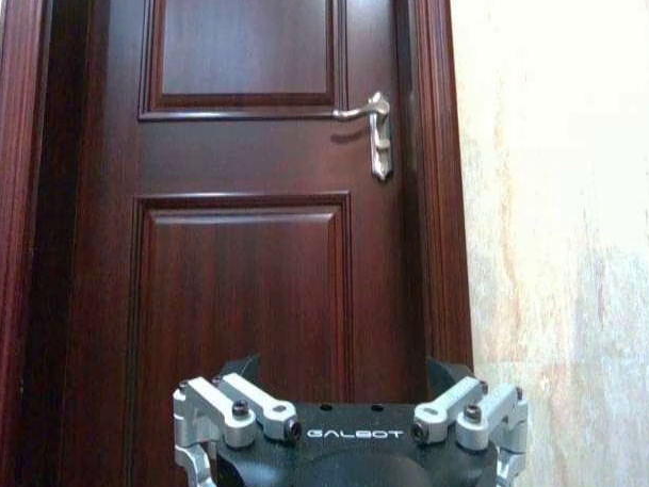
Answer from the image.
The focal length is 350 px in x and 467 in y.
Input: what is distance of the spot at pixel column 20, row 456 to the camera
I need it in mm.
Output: approx. 557 mm
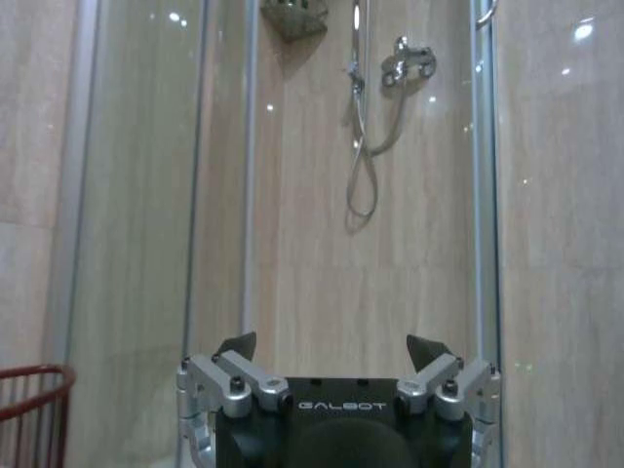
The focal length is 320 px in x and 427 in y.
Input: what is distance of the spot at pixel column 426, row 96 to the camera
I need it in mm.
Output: approx. 1241 mm
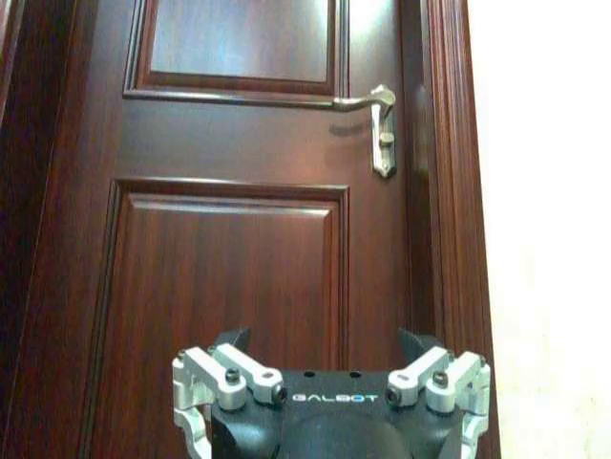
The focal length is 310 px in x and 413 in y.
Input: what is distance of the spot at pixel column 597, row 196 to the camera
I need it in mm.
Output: approx. 522 mm
